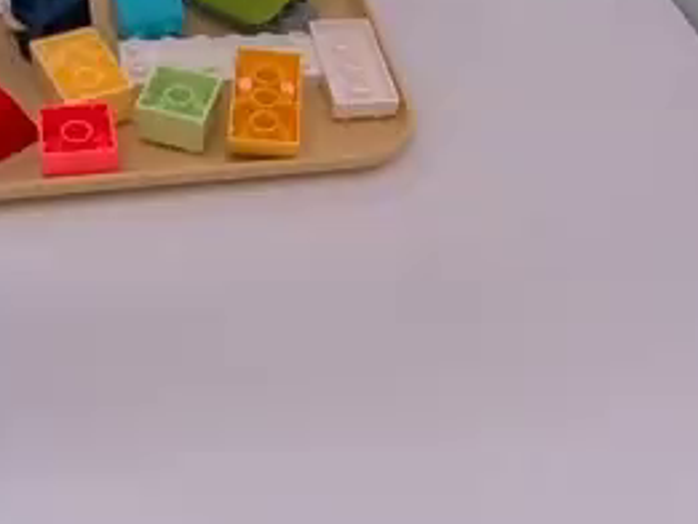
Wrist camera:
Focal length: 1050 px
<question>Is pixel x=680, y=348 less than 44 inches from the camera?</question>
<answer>yes</answer>
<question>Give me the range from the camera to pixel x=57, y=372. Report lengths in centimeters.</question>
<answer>39.6 centimeters</answer>
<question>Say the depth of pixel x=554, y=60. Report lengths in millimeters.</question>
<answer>563 millimeters</answer>
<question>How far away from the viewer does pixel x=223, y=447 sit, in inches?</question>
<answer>15.1 inches</answer>
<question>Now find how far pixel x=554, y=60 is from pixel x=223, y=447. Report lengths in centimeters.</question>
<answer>29.6 centimeters</answer>
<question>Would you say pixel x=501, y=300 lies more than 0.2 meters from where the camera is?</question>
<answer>yes</answer>
